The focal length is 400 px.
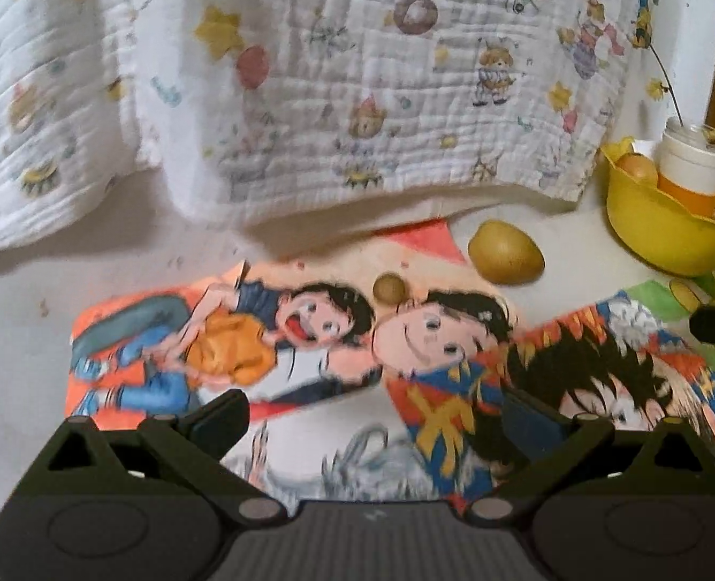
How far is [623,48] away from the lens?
10.98 inches

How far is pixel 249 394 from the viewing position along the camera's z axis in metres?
0.26

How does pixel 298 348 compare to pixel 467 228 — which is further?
pixel 467 228

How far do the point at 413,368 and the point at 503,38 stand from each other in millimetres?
280

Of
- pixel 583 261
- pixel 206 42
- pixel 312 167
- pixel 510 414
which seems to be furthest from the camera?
pixel 583 261

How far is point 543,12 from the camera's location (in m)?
0.25

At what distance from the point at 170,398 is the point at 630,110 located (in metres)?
0.58

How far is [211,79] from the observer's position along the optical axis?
0.18 m

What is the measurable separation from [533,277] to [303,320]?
0.21 meters

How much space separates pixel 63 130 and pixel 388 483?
0.30 m

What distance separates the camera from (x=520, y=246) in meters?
0.32

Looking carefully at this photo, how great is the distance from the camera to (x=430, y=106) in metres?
0.29

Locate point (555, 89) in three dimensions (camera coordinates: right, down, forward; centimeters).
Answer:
(18.3, -19.0, 30.3)

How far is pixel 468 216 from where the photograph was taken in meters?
0.41

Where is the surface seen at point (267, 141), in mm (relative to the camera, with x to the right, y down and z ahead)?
(-56, -92, 228)

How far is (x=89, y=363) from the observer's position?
0.27 m

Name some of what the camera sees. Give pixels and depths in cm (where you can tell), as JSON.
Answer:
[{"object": "tabletop", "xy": [8, 322]}, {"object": "yellow plastic bowl", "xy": [661, 231], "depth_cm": 31.9}, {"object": "crinkled white muslin cloth", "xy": [372, 60], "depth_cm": 24.8}, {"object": "smooth egg-shaped yellow fruit", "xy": [504, 251], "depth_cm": 32.1}, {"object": "glossy printed mat", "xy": [319, 333], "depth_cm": 30.8}]

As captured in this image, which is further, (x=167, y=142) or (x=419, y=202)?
(x=419, y=202)
